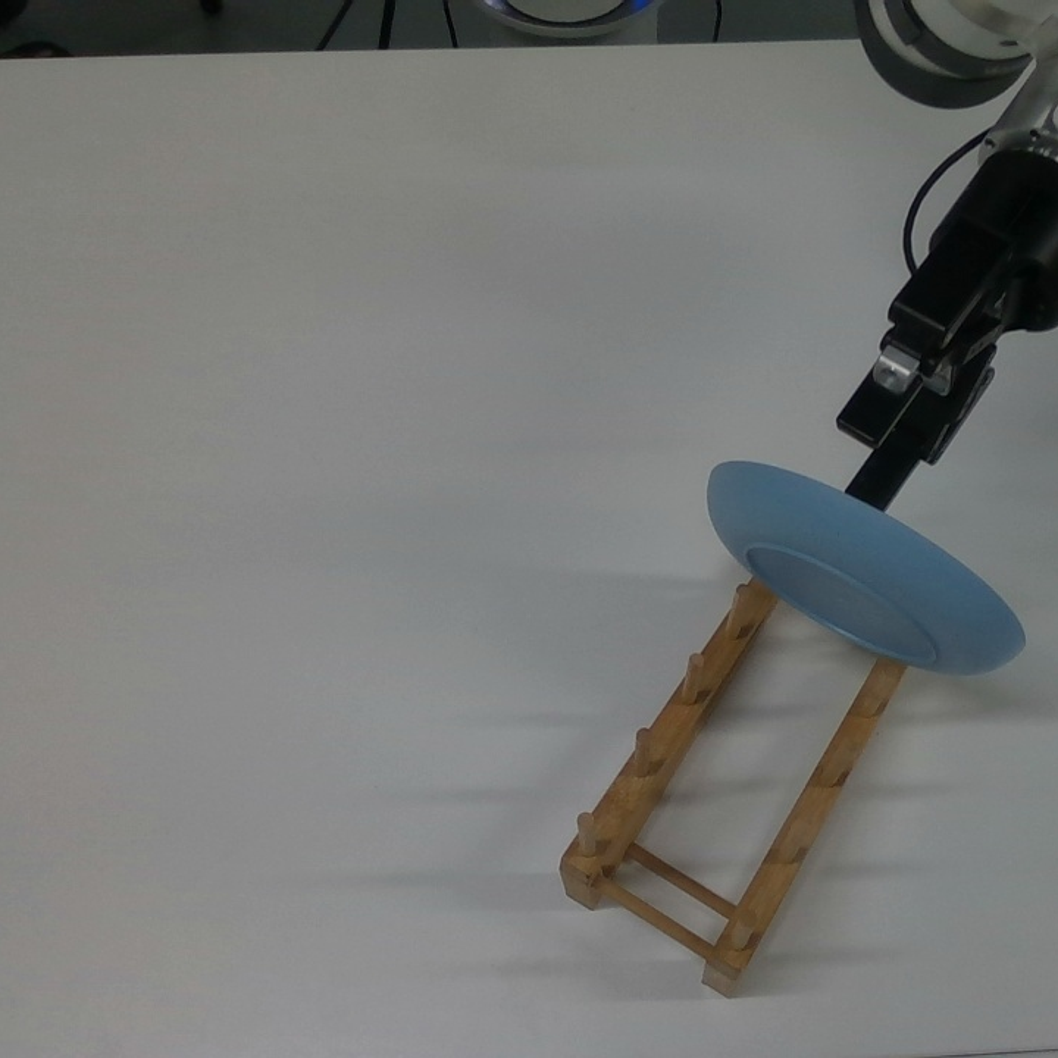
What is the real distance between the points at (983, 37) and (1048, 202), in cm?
11.8
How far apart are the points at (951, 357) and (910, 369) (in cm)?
3.1
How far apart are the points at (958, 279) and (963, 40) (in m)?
0.188
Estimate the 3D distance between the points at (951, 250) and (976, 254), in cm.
1.1
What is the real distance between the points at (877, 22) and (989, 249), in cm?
22.2
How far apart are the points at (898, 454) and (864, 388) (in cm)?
10.2
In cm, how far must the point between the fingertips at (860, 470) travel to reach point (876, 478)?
4.6
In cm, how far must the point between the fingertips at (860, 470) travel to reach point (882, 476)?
4.7
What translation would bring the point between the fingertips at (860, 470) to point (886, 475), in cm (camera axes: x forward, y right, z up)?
4.3, 1.9, 0.0
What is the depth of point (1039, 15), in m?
0.627
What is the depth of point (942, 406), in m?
0.638
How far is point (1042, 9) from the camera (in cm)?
62.2
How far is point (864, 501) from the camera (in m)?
0.643
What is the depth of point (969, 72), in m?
0.695
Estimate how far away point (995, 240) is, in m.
0.554
